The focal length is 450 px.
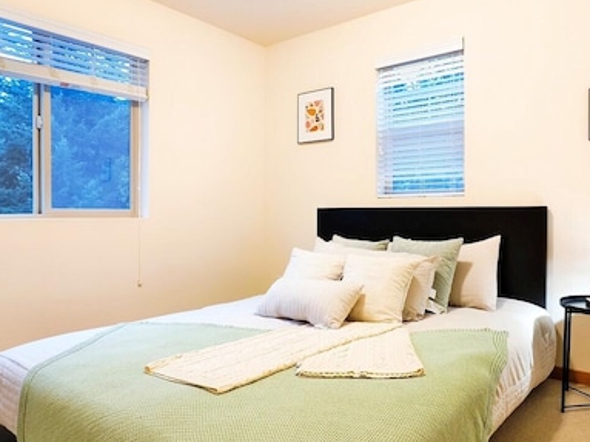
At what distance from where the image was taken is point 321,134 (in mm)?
3747

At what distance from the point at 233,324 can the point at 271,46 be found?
2.85 m

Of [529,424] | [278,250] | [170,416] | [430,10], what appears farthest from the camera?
[278,250]

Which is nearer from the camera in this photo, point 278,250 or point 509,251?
point 509,251

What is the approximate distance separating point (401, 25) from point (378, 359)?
8.49ft

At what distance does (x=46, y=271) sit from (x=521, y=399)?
2.81 meters

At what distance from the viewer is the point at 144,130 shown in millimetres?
3476

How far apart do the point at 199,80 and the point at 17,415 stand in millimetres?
2745

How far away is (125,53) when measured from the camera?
10.8 feet

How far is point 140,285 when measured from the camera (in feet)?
11.2

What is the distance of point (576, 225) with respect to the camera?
246 cm

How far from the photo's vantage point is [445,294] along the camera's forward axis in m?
2.46

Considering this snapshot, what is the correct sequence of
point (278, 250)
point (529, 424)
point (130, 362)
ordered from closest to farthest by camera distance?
point (130, 362) < point (529, 424) < point (278, 250)

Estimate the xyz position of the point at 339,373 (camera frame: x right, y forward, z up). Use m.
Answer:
(0.16, 1.50, -0.51)

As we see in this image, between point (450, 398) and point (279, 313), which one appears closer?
point (450, 398)

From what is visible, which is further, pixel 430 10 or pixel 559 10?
pixel 430 10

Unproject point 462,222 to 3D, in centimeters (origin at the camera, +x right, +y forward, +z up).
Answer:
(111, 283, -1)

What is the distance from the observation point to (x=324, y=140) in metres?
3.74

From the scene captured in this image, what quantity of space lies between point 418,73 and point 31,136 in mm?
2611

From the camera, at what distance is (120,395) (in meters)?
1.44

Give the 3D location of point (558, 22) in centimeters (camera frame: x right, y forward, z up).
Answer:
(160, 251, 121)

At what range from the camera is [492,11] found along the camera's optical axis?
110 inches

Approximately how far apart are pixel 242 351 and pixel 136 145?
2.23m
